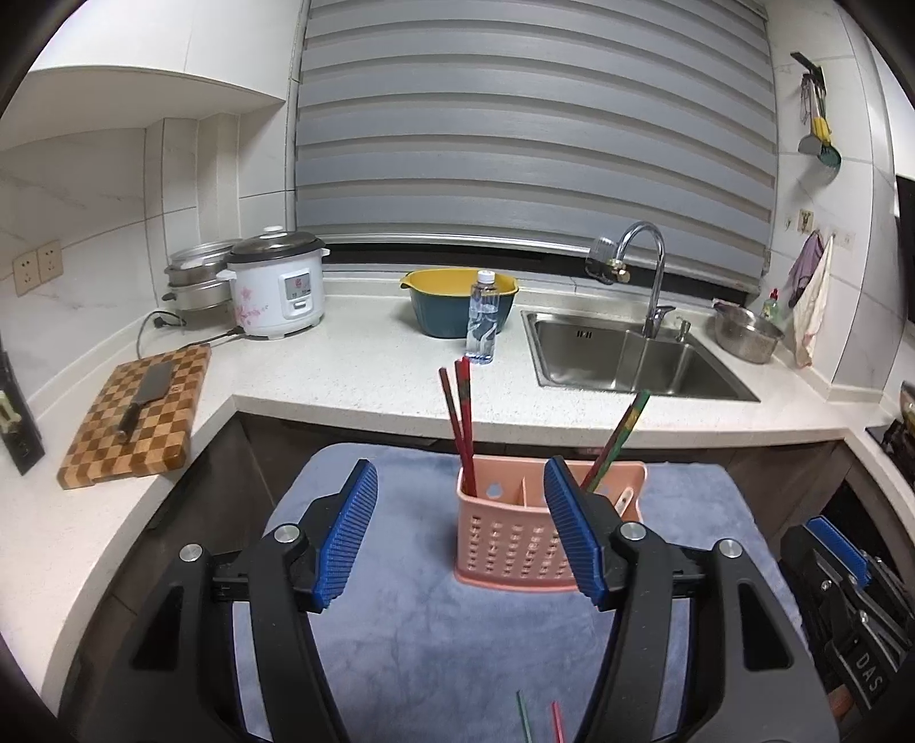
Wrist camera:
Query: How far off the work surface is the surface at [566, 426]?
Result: about 49 mm
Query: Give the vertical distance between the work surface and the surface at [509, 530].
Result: about 108 mm
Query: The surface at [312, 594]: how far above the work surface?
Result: about 293 mm
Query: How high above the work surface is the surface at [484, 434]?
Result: about 31 mm
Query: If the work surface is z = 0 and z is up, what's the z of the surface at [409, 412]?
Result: about 56 mm
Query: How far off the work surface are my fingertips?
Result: about 274 mm
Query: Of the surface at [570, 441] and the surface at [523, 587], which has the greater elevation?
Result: the surface at [570, 441]
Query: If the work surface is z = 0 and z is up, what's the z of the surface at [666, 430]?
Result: about 44 mm
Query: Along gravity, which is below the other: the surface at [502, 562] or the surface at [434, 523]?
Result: the surface at [434, 523]
